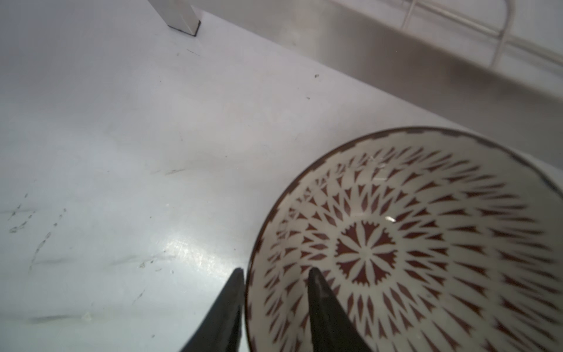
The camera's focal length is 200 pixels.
- the spot at [83, 243] camera depth: 13.1cm
- range the spot at [251, 333] to the spot at [83, 243]: 13.2cm
- distance the spot at [140, 315] to the spot at [359, 107]: 18.8cm
- the spot at [226, 83] range from camera: 12.5cm
- distance camera to the spot at [140, 315]: 12.9cm
- the spot at [359, 107] depth: 12.1cm
- the spot at [208, 44] camera distance: 12.6cm
